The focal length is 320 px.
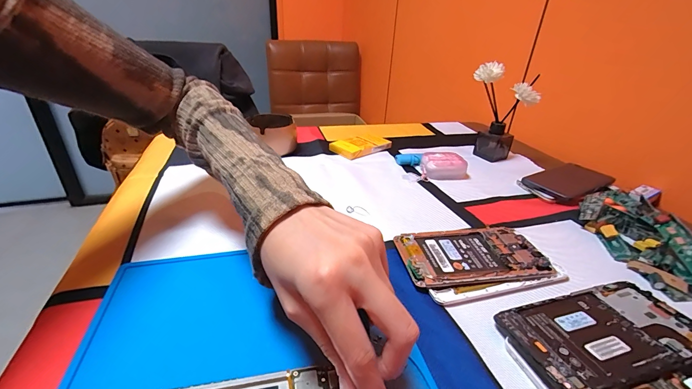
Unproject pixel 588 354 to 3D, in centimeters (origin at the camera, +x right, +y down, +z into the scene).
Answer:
(16.9, 11.2, 22.6)

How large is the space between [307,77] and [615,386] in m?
1.420

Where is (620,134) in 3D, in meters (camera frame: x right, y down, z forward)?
(0.557, -0.122, 0.656)

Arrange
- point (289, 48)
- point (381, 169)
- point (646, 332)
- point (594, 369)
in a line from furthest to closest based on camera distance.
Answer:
point (289, 48), point (381, 169), point (646, 332), point (594, 369)

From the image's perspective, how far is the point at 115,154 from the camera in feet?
2.970

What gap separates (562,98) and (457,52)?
1.469 ft

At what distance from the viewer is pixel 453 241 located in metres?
0.336

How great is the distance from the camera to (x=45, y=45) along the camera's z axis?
223mm

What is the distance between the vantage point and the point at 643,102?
1.836 feet

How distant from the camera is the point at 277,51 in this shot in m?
1.369

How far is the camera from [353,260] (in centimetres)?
16.6

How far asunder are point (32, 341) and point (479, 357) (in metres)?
0.314

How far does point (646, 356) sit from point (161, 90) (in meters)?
0.446

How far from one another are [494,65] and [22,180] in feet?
6.764

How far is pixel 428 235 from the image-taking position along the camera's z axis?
13.39 inches

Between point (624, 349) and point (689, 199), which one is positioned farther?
point (689, 199)

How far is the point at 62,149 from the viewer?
1.586m

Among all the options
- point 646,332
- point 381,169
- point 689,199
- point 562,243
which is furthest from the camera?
point 689,199

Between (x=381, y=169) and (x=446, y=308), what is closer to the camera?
(x=446, y=308)

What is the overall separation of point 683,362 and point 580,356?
2.70 inches

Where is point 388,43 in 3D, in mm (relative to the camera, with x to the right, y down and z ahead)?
(171, -609, 1307)

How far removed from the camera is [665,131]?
23.39 inches

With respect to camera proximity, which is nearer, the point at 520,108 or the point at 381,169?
the point at 381,169
